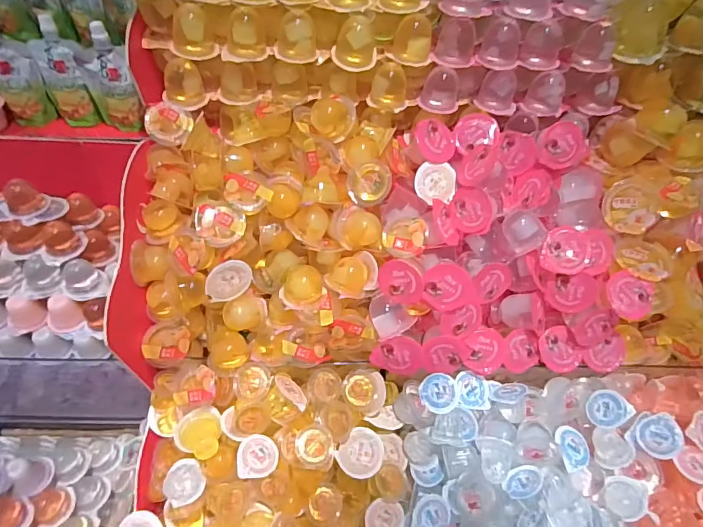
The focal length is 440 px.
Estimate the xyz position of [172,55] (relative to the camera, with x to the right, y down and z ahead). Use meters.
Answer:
(-0.215, -0.250, 0.529)

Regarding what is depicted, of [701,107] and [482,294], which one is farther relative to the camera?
[701,107]

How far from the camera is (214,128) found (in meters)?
0.63

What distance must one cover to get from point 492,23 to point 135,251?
1.680ft

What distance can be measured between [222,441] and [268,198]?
0.985 feet

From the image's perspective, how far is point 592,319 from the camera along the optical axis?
0.53 metres

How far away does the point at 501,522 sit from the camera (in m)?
0.54

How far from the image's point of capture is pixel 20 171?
0.73 metres

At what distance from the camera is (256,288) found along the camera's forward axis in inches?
21.88

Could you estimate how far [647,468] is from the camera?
53.7 centimetres

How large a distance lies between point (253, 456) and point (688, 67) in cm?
75.2

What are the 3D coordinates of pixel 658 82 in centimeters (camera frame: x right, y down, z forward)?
(40.6, -23.9, 58.2)

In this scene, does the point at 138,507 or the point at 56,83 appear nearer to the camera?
the point at 138,507

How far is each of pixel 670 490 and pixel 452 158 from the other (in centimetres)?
48.8

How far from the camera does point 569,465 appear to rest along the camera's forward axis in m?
0.52

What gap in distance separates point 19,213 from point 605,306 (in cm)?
72.0

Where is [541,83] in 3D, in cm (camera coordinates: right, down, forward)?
(25.5, -24.1, 59.1)

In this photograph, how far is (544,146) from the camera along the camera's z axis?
540 millimetres

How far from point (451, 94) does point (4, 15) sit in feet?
1.95

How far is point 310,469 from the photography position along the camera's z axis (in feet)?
1.73
